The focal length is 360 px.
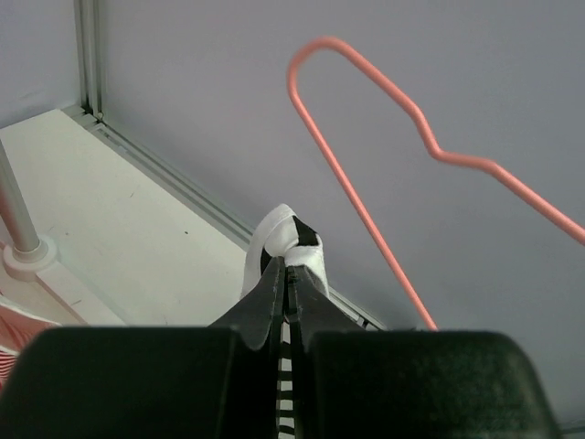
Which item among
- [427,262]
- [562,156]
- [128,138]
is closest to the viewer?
[562,156]

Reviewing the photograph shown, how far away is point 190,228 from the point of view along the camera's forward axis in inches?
22.53

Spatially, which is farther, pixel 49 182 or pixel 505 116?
pixel 49 182

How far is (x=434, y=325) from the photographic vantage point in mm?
585

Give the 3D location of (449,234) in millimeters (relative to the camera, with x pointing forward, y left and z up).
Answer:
(478, -209, -16)

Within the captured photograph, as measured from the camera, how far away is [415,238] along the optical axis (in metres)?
0.51

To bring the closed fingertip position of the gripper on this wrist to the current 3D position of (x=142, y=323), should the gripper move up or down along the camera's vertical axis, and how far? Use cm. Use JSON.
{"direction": "down", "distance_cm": 11.1}

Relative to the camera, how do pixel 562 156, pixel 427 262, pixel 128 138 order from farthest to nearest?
pixel 128 138
pixel 427 262
pixel 562 156

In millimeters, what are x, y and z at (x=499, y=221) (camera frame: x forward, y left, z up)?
(433, -252, 1)

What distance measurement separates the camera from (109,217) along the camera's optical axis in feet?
1.74

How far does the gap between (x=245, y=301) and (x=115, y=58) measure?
636mm

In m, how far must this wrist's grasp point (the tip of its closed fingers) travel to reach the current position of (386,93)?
0.33

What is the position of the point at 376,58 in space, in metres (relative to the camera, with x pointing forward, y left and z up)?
(0.395, -0.092, 0.183)

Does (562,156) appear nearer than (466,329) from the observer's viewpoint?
Yes

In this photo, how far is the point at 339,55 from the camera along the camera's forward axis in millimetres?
413

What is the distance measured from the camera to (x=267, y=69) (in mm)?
468

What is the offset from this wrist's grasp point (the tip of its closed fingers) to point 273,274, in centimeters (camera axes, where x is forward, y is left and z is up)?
(-2.7, 0.5, 0.1)

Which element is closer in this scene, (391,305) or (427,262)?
(427,262)

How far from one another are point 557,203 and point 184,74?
1.713ft

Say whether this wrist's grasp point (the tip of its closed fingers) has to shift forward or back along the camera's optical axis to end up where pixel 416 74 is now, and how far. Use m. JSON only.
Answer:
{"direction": "forward", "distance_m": 0.235}

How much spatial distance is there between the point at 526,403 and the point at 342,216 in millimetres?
523

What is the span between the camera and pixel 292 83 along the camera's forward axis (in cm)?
45.9

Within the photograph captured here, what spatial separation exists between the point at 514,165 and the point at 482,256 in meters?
0.14

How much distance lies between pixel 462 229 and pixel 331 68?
0.26 m

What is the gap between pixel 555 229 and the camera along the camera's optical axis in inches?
15.91

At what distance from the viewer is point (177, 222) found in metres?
0.57

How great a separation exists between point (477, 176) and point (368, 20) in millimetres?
214
